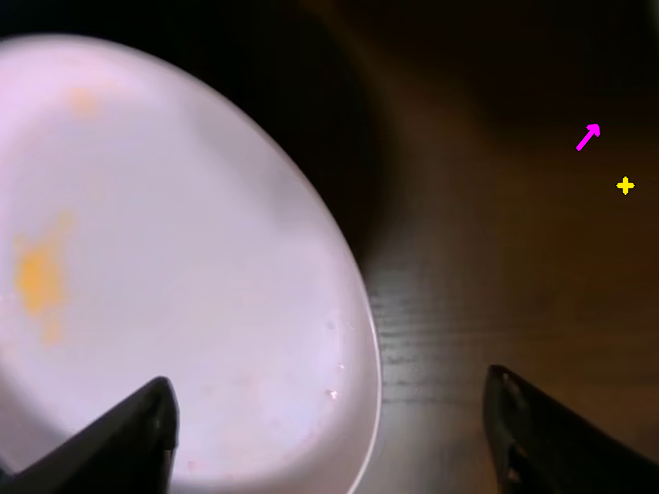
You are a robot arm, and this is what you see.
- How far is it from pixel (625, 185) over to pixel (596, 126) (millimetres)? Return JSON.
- {"value_mm": 22}
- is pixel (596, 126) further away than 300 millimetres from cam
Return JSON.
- {"value": false}
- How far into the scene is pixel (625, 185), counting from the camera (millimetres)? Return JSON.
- {"value_mm": 145}
